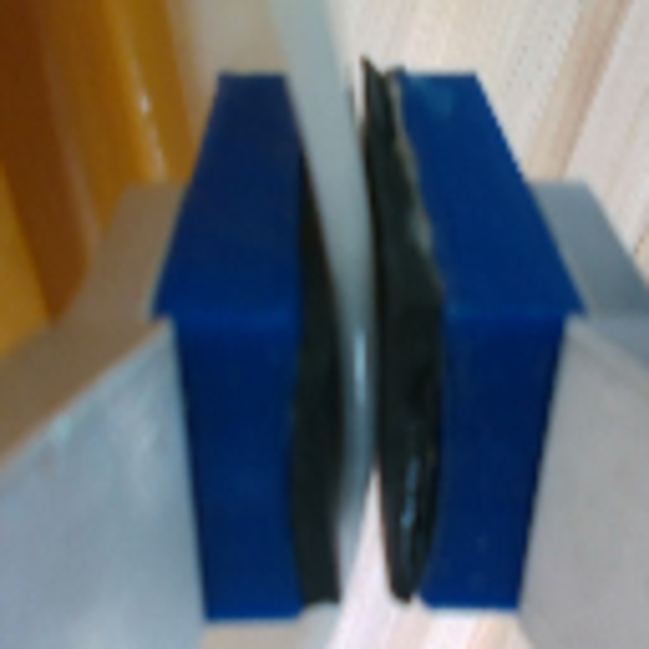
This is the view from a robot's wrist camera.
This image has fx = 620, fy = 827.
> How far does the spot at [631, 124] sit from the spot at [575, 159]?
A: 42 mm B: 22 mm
A: 42 mm
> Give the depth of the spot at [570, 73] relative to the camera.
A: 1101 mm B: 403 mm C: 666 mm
B: 403 mm
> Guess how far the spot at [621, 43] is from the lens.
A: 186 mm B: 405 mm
B: 405 mm
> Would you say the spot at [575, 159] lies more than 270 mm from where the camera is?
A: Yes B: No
A: Yes
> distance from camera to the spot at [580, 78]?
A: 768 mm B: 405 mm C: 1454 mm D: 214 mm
B: 405 mm
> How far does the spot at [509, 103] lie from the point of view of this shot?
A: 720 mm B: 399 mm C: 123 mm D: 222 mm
B: 399 mm
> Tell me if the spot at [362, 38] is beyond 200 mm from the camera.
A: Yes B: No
A: Yes
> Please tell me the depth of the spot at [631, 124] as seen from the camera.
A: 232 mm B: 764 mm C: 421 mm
C: 421 mm
